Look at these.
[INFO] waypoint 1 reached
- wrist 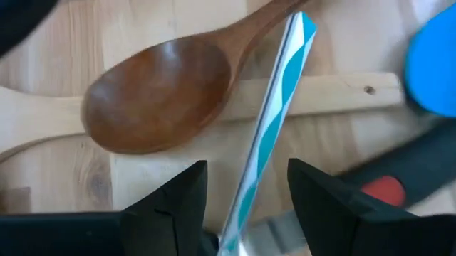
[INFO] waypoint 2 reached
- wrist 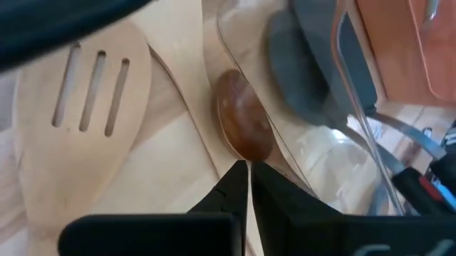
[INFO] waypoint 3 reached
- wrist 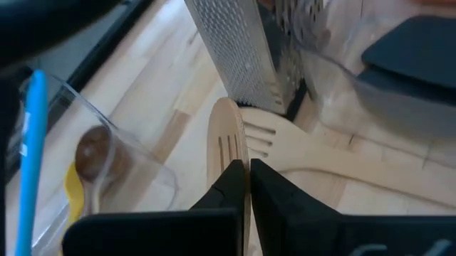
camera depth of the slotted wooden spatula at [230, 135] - 13cm.
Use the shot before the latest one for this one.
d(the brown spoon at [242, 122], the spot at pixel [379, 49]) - 22cm.
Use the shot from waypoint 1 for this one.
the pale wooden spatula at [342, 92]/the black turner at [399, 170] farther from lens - The pale wooden spatula.
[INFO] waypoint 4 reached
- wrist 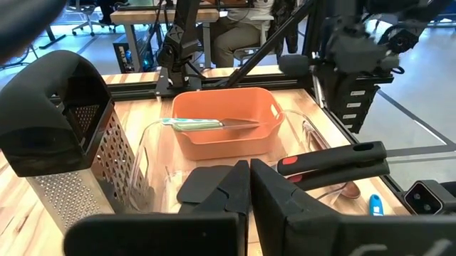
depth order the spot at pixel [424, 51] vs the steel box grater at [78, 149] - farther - The spot at pixel [424, 51].
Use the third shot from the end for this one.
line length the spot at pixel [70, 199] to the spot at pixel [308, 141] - 19cm.
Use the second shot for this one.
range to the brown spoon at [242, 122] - 15cm.
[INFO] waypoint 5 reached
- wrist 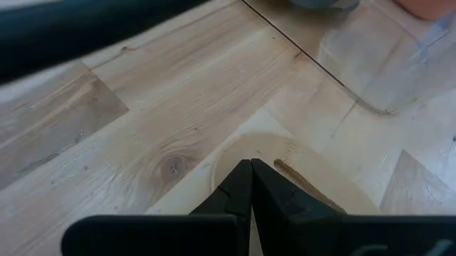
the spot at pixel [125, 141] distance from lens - 11cm.
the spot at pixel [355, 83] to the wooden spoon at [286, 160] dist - 9cm.
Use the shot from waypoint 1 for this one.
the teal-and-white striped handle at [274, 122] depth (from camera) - 10cm.
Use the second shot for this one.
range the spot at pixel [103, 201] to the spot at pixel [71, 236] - 11cm.
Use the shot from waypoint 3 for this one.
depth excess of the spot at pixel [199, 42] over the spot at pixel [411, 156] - 15cm.
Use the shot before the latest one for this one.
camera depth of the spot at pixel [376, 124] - 193cm.
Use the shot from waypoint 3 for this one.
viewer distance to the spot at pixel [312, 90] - 24cm.
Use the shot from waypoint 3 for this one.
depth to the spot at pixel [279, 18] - 15cm.
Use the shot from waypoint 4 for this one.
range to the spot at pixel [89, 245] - 4cm.
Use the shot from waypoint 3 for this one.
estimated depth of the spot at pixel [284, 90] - 20cm.
